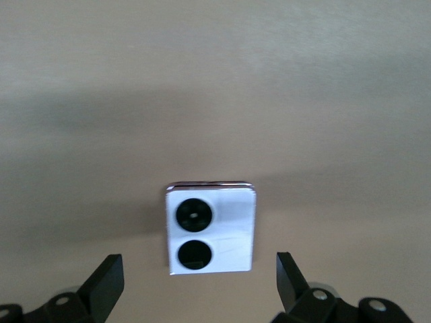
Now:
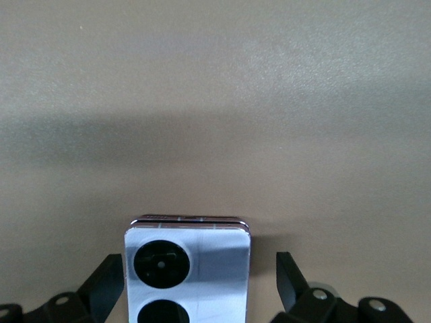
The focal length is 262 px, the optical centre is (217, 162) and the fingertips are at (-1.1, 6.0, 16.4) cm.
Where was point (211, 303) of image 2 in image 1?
[228, 241]
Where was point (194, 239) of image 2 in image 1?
[216, 196]
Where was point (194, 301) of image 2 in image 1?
[216, 240]
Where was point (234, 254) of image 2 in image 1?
[244, 206]
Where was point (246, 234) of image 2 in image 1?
[252, 192]
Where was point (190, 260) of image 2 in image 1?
[213, 211]
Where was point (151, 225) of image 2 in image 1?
[186, 188]
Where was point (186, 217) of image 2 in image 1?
[208, 182]
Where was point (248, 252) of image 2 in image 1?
[254, 204]
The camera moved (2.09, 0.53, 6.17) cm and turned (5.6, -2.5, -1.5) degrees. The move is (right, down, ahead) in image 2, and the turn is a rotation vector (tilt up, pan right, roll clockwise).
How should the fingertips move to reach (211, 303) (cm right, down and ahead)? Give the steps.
Match in image 1: (228, 241)
Lens distortion: small
With the camera's turn undone = (228, 241) rotated by (-5.6, 2.5, 1.5) degrees = (238, 271)
Disparity in y = 271 − 303 = -32 px
Pixels from centre = 271 − 162 = 109 px
Depth = (focal length × move down − pixels from centre × move ahead) / disparity = (262 × 0.53 − 109 × 6.17) / (-32) = (138.86 − 672.53) / (-32) = -533.67 / (-32) = 16.7 cm
Right of the camera = (x − centre x) × depth / focal length = (211 − 217) × 16.7 / 262 = -0.4 cm
Down from the camera = (y − centre y) × depth / focal length = (303 − 162) × 16.7 / 262 = 9.0 cm
From the fingertips = (right, down, depth) − fingertips = (-0.4, 9.0, 16.7) − (-1.1, 6.0, 16.4) = (0.7, 3.0, 0.3) cm
If I closed now, would that point be between the fingertips? no
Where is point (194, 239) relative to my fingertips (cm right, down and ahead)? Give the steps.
Match in image 1: (216, 196)
Lens distortion: small
With the camera's turn undone = (216, 196) rotated by (-5.6, 2.5, 1.5) degrees = (226, 223)
Disparity in x = 226 − 194 = 32 px
Pixels from centre = 226 − 217 = 9 px
Depth = (focal length × move right − pixels from centre × move ahead) / disparity = (262 × 2.09 − 9 × 6.17) / 32 = (547.58 − 55.53) / 32 = 492.05 / 32 = 15.4 cm
Right of the camera = (x − centre x) × depth / focal length = (194 − 217) × 15.4 / 262 = -1.4 cm
Down from the camera = (y − centre y) × depth / focal length = (239 − 162) × 15.4 / 262 = 4.5 cm
From the fingertips = (right, down, depth) − fingertips = (-1.4, 4.5, 15.4) − (-1.1, 6.0, 16.4) = (-0.3, -1.5, -1.0) cm
If I closed now, would that point be between the fingertips? maybe
